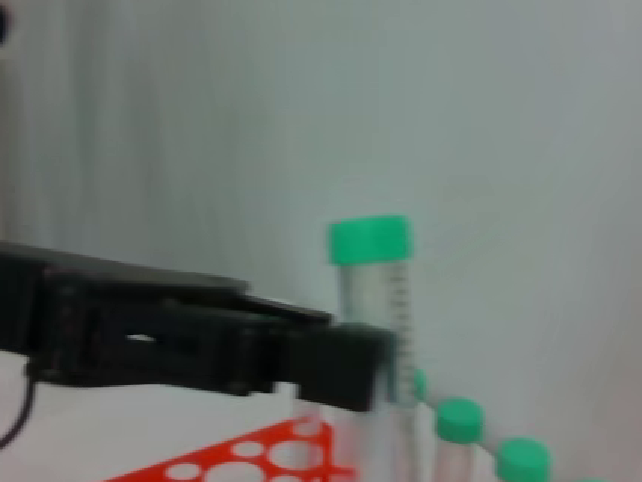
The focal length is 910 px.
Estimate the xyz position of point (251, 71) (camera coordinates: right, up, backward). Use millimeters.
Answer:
(-52, 126, -680)

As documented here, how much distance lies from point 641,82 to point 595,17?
0.040 m

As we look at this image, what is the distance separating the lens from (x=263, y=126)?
67.6 cm

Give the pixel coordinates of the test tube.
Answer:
[378, 290]

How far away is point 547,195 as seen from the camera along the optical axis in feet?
1.512

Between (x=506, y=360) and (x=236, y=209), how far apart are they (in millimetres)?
294

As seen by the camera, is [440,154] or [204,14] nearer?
[440,154]

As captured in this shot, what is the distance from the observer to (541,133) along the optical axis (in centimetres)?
45.9

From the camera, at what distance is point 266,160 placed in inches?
26.68

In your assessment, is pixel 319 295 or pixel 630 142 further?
pixel 319 295

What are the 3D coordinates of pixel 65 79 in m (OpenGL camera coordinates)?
(-0.267, 0.170, -0.967)

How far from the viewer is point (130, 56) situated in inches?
33.18

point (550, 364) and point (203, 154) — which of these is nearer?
point (550, 364)

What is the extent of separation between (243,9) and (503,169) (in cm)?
28.2

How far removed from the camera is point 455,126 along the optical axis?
0.509 m

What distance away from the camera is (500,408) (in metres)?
0.507

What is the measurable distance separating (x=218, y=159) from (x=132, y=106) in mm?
159

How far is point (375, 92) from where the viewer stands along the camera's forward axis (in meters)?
0.564
